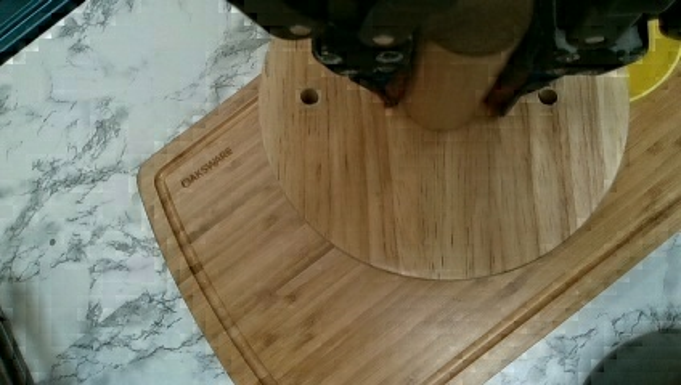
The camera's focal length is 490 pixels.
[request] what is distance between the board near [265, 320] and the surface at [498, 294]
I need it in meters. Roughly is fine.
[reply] 0.17 m
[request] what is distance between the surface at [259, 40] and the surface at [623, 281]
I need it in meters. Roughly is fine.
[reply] 0.35 m
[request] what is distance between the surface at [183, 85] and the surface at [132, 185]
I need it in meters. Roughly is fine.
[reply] 0.10 m
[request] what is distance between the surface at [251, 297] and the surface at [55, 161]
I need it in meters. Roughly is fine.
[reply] 0.24 m
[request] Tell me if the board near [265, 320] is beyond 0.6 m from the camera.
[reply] Nope
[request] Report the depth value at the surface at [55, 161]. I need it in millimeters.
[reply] 460 mm
